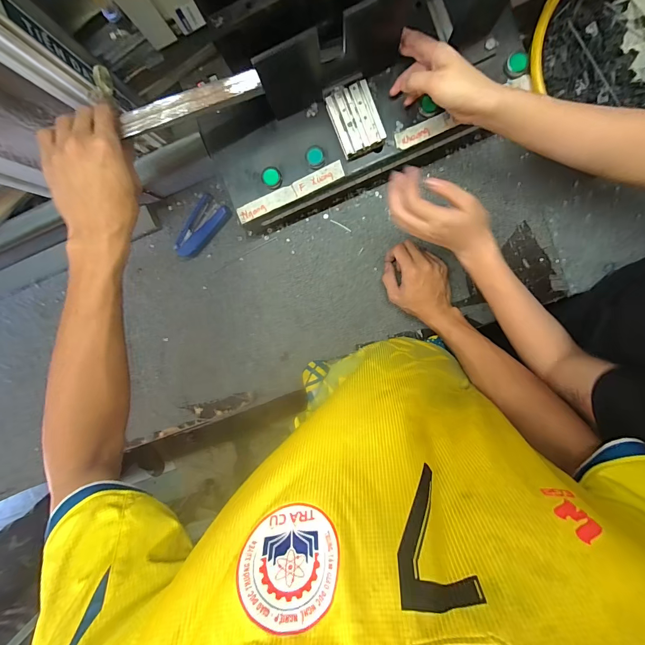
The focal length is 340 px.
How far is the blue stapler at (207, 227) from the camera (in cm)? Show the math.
Edge pixels: (223, 204), (183, 258)
Actual span ≈ 11.6 cm
Span in the image = √((223 - 183)² + (258 - 204)²) = 67 px
Depth = focal length · actual span / span in the image = 340 · 11.6 / 67 = 58.9 cm
